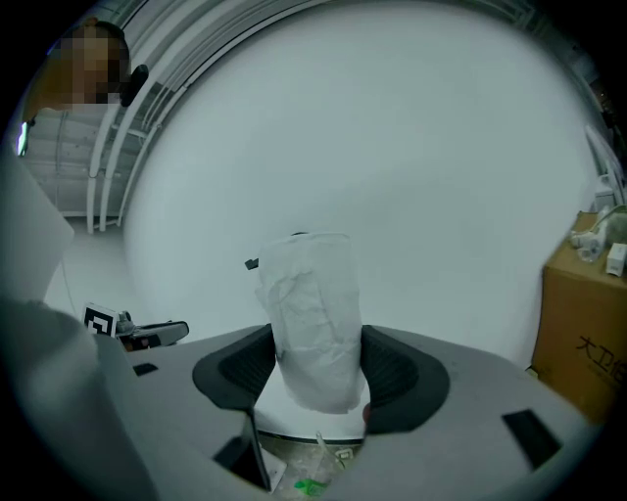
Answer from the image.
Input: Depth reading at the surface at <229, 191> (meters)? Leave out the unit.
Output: 0.476
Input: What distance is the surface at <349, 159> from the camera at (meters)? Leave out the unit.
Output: 0.361
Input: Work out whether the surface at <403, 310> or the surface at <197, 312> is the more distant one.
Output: surface at <197, 312>
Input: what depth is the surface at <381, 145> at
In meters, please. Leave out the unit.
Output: 0.334
